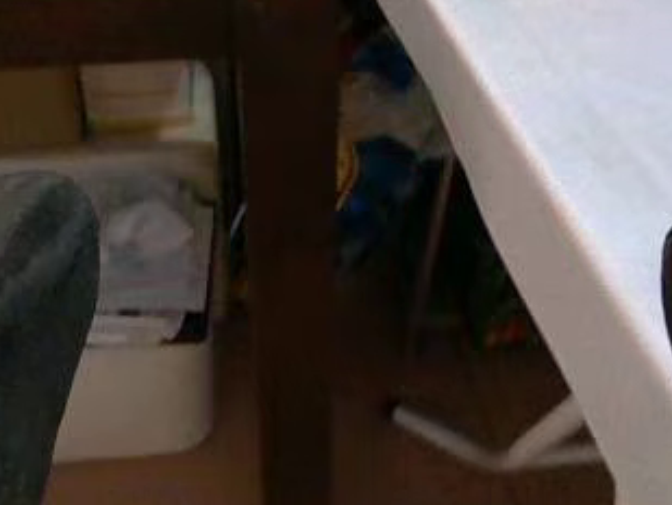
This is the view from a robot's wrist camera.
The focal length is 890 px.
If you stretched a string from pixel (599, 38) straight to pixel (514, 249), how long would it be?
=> ~12 centimeters
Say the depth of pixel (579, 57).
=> ~32 centimeters
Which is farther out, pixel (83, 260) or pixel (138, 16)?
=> Pixel (138, 16)
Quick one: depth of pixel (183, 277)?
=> ~92 centimeters
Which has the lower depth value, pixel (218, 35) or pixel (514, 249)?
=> Pixel (514, 249)
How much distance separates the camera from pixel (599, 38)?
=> ~34 centimeters
